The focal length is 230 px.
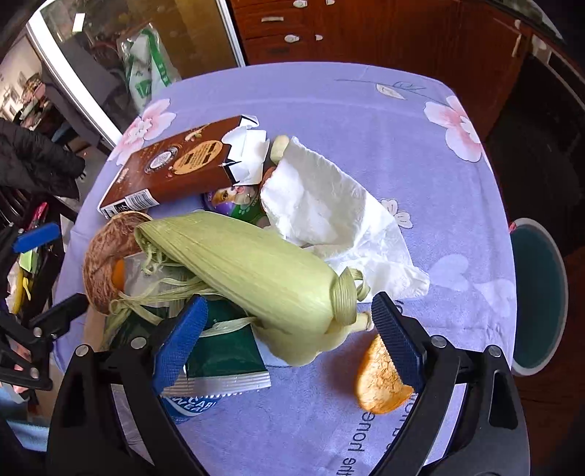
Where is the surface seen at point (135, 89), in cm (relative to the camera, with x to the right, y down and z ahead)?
(-77.7, -73.7, 74.9)

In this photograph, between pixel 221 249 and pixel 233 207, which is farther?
pixel 233 207

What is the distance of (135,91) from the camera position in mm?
756

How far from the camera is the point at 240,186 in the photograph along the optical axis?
0.184 metres

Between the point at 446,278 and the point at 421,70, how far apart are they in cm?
133.2

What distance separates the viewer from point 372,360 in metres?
0.129

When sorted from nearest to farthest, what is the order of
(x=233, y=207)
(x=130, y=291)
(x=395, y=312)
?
(x=395, y=312) < (x=130, y=291) < (x=233, y=207)

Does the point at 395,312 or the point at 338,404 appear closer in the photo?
the point at 395,312

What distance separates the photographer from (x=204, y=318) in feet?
0.346

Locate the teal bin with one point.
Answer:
(538, 300)

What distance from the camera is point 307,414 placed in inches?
5.02

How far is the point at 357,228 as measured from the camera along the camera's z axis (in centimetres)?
13.1

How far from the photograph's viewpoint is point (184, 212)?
0.212 metres

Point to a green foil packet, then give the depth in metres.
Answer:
[227,352], 0.103 metres

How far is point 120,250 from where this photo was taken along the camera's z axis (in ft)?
0.623

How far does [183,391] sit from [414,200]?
0.227 m

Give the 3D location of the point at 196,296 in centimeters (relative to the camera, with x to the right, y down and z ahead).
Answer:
(-4.7, 3.1, 10.5)

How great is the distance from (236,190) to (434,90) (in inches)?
13.77

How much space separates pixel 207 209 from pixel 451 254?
0.754ft
